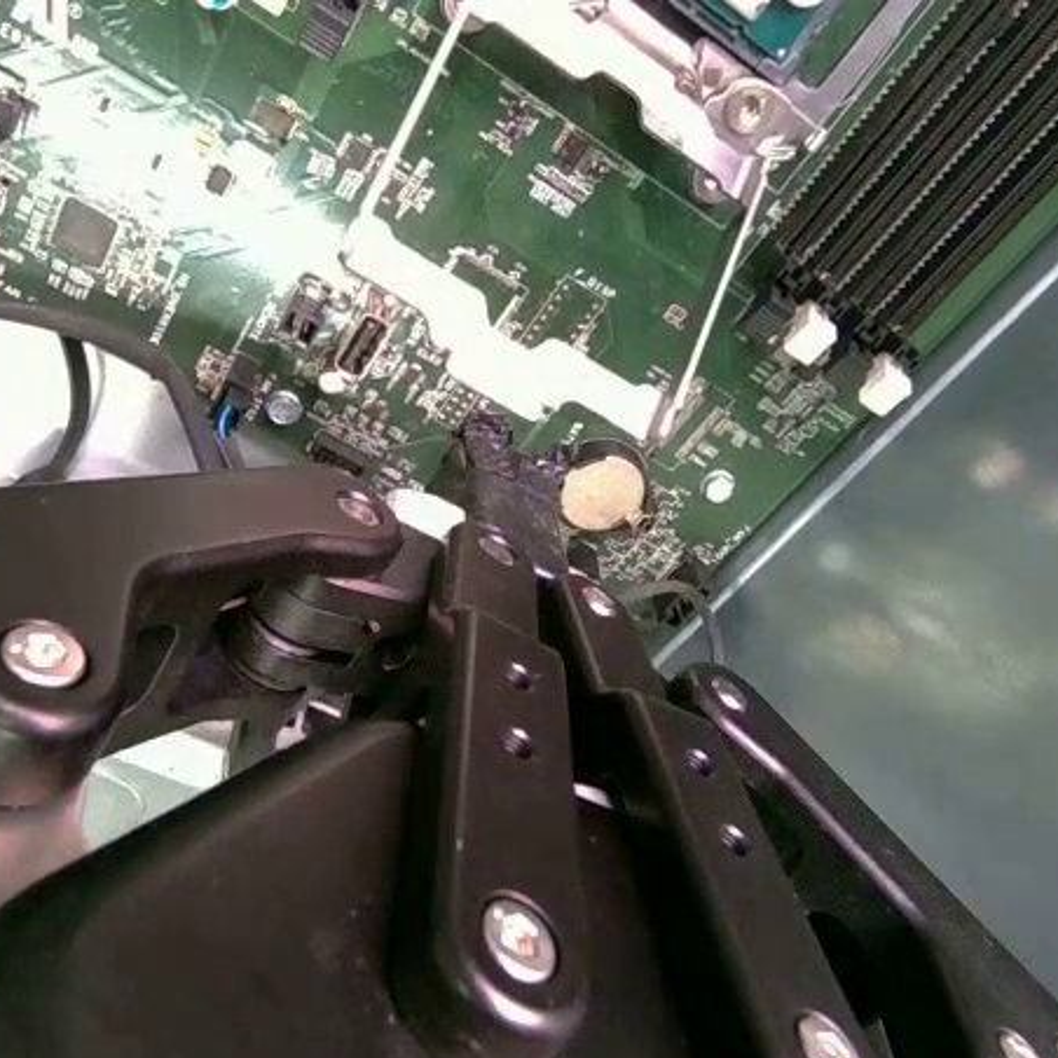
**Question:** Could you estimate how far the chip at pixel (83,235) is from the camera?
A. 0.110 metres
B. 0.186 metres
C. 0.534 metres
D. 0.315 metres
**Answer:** B

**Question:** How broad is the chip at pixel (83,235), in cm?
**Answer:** 1.2 centimetres

